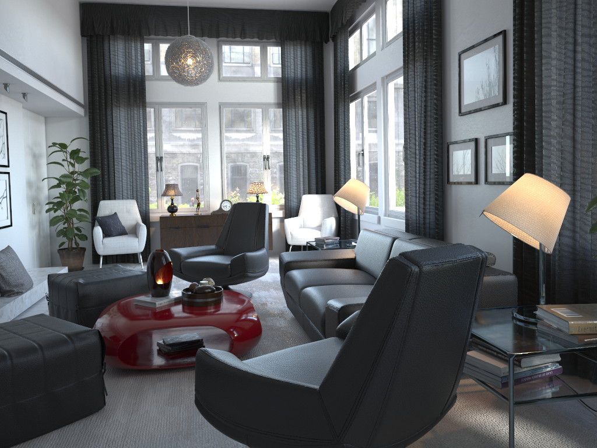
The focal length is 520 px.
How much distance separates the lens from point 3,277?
13.3 ft

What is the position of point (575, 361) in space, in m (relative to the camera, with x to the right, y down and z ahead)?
(1.14, 0.65, 2.13)

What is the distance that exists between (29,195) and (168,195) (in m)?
1.54

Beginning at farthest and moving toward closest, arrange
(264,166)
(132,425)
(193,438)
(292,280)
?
(264,166), (292,280), (132,425), (193,438)

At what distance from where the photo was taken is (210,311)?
9.46 feet

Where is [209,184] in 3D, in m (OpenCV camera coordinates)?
(-1.20, -0.26, 6.95)

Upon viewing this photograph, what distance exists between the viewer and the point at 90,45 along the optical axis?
21.4 ft

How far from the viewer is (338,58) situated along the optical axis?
670 centimetres

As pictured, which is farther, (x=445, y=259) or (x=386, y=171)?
(x=386, y=171)

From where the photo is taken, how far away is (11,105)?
511cm

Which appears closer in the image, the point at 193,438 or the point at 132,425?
the point at 193,438

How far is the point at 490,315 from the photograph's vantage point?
7.38ft

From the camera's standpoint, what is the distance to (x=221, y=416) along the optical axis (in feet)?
5.32

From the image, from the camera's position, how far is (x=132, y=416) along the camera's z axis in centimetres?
225

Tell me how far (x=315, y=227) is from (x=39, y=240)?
339cm

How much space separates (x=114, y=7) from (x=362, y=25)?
10.2ft

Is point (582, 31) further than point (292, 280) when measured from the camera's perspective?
No

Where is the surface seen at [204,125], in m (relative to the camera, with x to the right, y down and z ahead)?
(-1.26, -1.04, 6.90)

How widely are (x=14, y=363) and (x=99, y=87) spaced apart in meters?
5.18

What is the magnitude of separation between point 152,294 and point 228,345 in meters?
0.55

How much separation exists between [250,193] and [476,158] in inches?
138

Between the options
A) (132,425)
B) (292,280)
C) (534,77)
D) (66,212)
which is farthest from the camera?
(66,212)

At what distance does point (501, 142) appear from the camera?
331 centimetres
